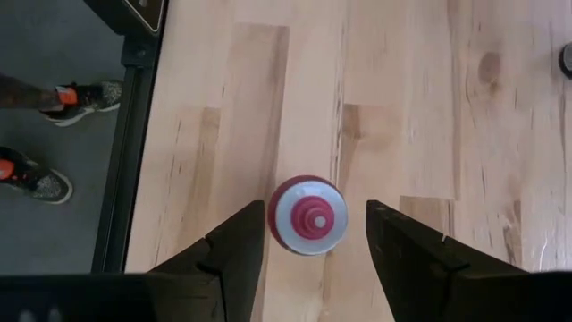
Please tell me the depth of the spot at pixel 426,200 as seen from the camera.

~20.5cm

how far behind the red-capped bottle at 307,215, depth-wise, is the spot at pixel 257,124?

~10.7cm

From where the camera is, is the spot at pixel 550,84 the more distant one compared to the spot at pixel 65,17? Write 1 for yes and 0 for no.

0

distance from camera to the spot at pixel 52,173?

~94.1cm

